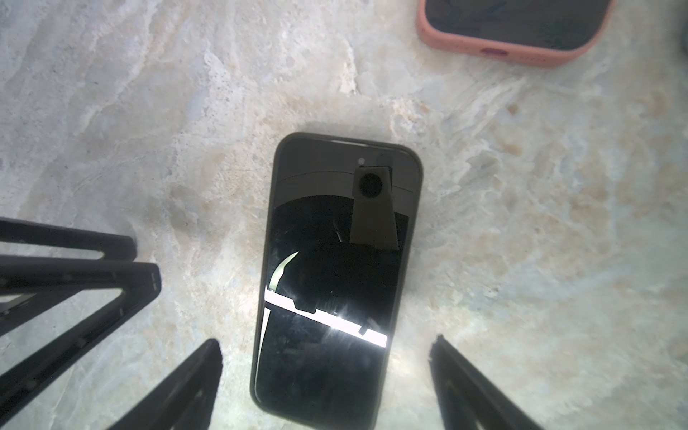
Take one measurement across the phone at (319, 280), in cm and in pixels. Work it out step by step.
Real size ≈ 7.4 cm
Edge pixels: (262, 273), (401, 292)
Apparent size = √((401 − 262)² + (292 − 273)²) = 140 px
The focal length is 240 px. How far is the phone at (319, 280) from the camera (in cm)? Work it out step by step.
Distance = focal length × real size / apparent size = 240 × 7.4 / 140 = 12.7 cm
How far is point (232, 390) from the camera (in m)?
0.154
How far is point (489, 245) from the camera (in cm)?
12.0
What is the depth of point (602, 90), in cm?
10.7
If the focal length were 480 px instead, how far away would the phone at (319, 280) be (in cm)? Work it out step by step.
Distance = focal length × real size / apparent size = 480 × 7.4 / 140 = 25.4 cm
